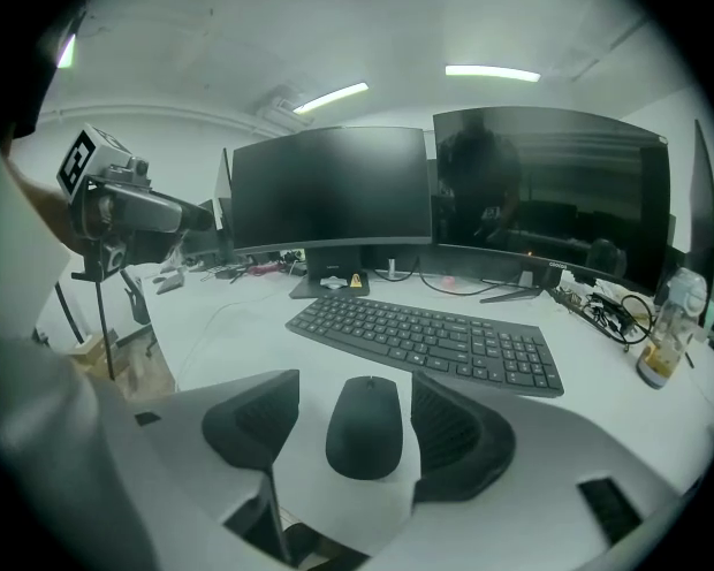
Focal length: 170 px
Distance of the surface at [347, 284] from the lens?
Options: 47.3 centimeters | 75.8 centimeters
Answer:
47.3 centimeters
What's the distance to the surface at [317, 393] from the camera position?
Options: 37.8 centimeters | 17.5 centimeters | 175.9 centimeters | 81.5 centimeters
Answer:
17.5 centimeters
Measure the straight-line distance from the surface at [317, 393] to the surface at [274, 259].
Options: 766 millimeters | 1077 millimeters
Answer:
766 millimeters
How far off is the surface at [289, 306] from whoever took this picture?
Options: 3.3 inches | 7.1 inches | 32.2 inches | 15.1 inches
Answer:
15.1 inches
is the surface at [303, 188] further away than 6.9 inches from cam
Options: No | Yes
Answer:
Yes
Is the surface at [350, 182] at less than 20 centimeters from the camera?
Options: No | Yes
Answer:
No
